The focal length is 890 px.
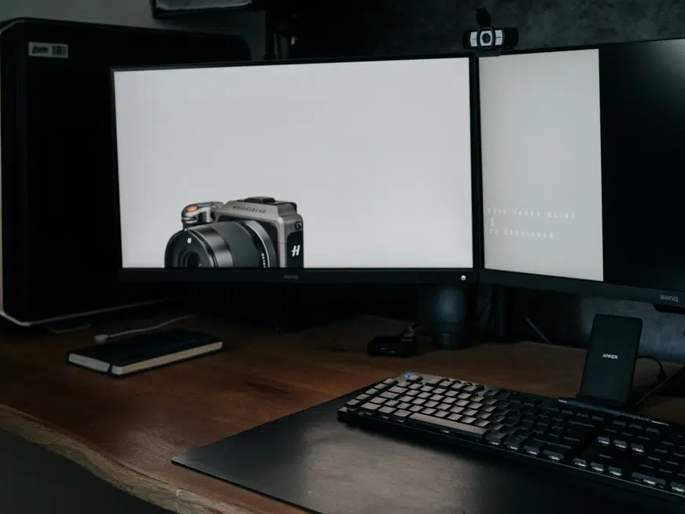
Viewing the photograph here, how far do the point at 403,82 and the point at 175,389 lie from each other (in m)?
0.55

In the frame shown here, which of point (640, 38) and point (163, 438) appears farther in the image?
point (640, 38)

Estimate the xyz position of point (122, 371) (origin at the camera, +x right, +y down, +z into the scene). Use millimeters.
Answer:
(-307, 160, 1245)

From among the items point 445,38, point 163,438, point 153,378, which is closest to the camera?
point 163,438

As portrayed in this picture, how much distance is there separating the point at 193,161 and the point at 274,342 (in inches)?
12.4

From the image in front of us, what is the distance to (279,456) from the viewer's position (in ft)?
3.03

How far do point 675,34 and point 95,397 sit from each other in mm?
960

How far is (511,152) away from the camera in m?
1.24

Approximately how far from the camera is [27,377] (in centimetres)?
126

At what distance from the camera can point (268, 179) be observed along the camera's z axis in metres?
1.40

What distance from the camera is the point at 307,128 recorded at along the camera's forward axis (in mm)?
1371

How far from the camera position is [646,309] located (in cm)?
135

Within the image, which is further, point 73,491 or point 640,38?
point 73,491

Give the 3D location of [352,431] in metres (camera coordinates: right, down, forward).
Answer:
(0.01, 0.19, 0.99)

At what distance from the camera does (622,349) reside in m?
1.07

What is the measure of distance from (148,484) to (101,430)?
162 millimetres

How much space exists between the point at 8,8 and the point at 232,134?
1.70 feet

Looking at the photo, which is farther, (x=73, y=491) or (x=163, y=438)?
(x=73, y=491)

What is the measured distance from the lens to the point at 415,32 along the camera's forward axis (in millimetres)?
1591

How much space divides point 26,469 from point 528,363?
36.8 inches

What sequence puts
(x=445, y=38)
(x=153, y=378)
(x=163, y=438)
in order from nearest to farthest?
(x=163, y=438) → (x=153, y=378) → (x=445, y=38)

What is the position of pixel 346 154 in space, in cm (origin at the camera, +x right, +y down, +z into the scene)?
(1, -16, 136)

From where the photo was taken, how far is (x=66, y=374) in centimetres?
127
